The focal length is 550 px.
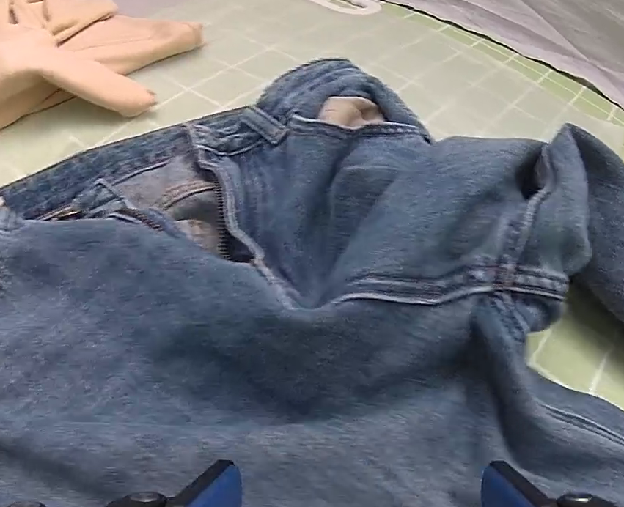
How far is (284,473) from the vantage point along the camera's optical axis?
0.648ft

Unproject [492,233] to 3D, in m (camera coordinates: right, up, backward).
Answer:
(0.077, 0.010, -0.226)

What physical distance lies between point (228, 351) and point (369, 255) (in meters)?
0.07

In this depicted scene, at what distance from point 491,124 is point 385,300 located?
10.40 inches

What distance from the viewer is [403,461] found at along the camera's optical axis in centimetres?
20.3

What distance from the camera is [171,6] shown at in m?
0.50

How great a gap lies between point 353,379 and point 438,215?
0.08m

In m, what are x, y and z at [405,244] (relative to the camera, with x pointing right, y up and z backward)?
(0.039, 0.004, -0.228)

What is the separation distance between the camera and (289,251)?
0.27 meters

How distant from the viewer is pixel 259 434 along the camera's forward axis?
0.20 metres

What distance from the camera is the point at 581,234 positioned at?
231 mm

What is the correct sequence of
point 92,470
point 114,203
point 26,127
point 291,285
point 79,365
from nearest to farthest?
point 92,470
point 79,365
point 291,285
point 114,203
point 26,127

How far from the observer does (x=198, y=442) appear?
19.9 centimetres

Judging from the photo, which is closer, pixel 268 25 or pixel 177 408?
pixel 177 408

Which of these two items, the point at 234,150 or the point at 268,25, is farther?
the point at 268,25

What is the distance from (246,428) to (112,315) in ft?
0.24

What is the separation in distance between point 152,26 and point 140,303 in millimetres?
324

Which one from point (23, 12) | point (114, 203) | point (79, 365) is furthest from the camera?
point (23, 12)

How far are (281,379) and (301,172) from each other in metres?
0.12

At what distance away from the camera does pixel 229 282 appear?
220 mm

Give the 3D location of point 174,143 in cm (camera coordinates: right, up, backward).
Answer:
(-8.4, 6.9, -32.6)

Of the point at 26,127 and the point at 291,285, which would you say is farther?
the point at 26,127

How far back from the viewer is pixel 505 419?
20.9 centimetres
